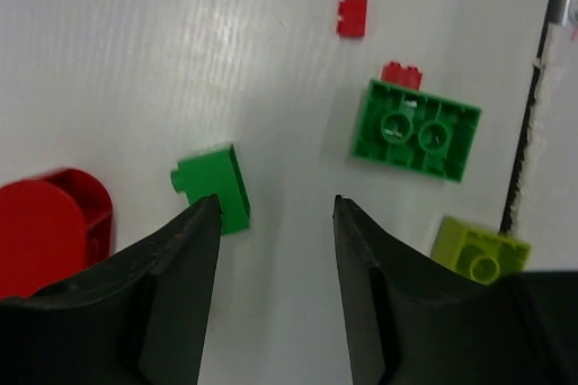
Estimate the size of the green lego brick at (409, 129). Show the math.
True span ≈ 4.8 cm
Endpoints: (360, 116), (469, 146)
Span in the image = √((469 - 360)² + (146 - 116)²) = 113 px
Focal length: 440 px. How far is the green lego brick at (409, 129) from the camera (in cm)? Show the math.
Depth = focal length × true span / span in the image = 440 × 4.8 / 113 = 18.7 cm
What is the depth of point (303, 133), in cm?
19.3
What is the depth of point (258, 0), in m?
0.186
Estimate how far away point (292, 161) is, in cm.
19.4
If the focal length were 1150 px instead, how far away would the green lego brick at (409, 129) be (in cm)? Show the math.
Depth = focal length × true span / span in the image = 1150 × 4.8 / 113 = 48.8 cm
